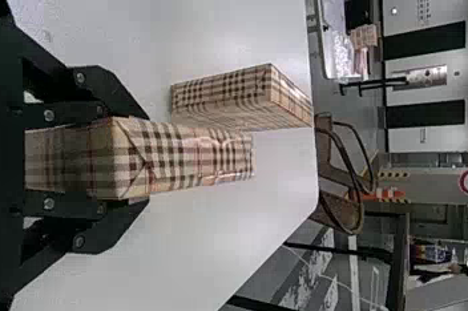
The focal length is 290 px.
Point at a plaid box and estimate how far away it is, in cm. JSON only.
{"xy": [249, 99], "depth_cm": 22.7}
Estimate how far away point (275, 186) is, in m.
0.479
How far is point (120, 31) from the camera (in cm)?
23.4
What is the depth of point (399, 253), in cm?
139.6
